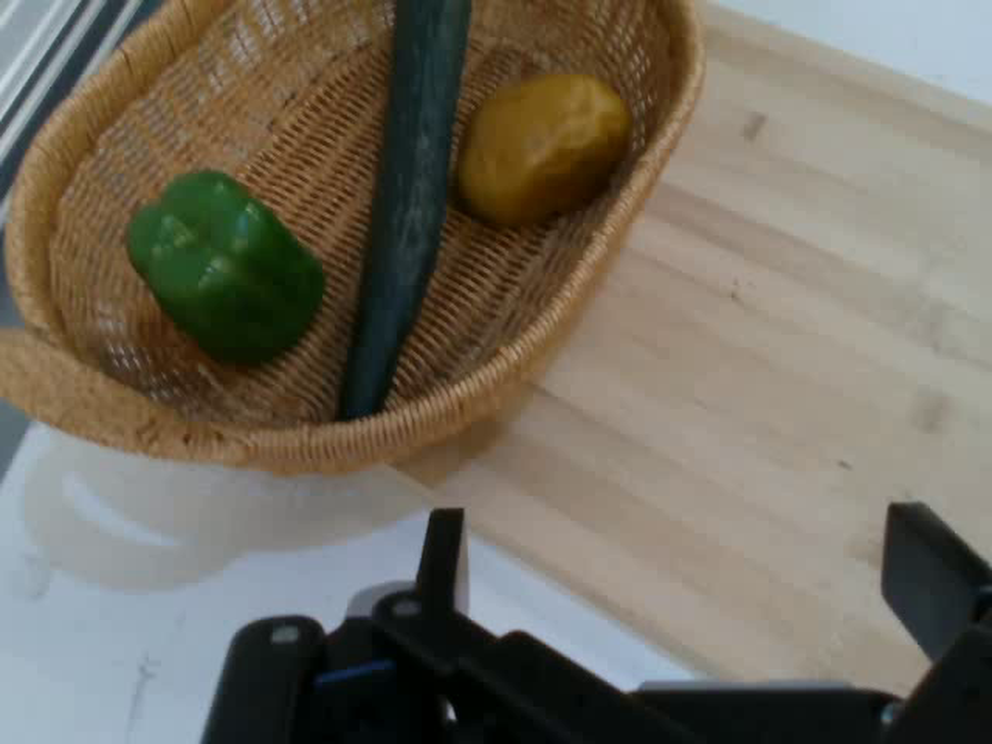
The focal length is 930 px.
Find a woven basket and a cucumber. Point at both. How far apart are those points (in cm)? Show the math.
Woven basket: at (264, 92), depth ≈ 52.6 cm
Cucumber: at (431, 27), depth ≈ 46.5 cm
Offset in the image plane ≈ 9.8 cm
Depth offset = 52.6 - 46.5 = 6.1 cm
Distance = sqrt(offset in the image plane^2 + depth offset^2) = sqrt(9.8^2 + 6.1^2) = 11.5 cm
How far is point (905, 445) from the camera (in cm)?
42.8
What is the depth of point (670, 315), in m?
0.47
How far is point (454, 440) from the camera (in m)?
0.44
